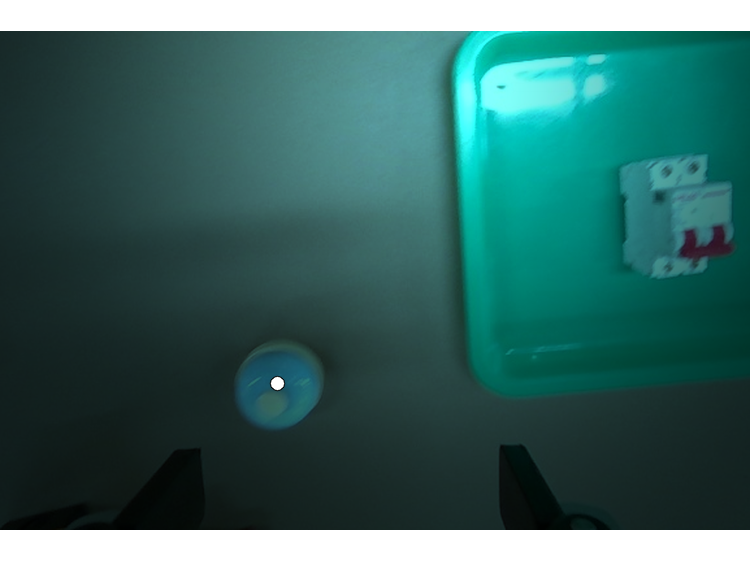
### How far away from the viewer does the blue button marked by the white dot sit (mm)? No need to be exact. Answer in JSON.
{"result_mm": 358}

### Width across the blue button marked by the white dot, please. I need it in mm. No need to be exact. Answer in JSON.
{"result_mm": 64}

